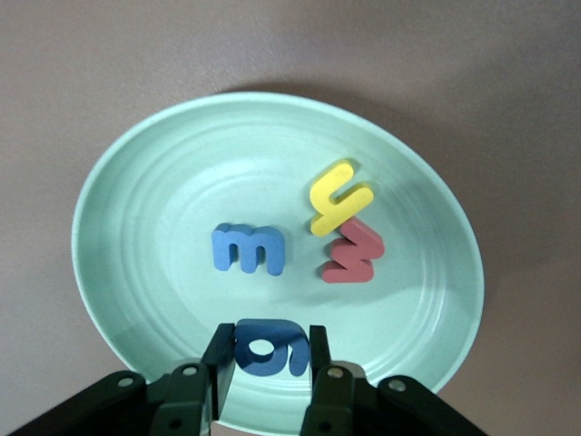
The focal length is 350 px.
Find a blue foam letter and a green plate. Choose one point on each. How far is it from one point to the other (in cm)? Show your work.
Blue foam letter: pixel (283, 333), depth ≈ 14.6 cm
Green plate: pixel (237, 158), depth ≈ 16.4 cm
Gap in the image plane ≈ 7.9 cm
Depth gap = 16.4 - 14.6 = 1.8 cm
Total distance = √(gap in the image plane² + depth gap²) = √(7.9² + 1.8²) = 8.1 cm
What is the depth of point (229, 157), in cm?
16.5
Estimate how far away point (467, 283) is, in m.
0.155
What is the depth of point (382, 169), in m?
0.151
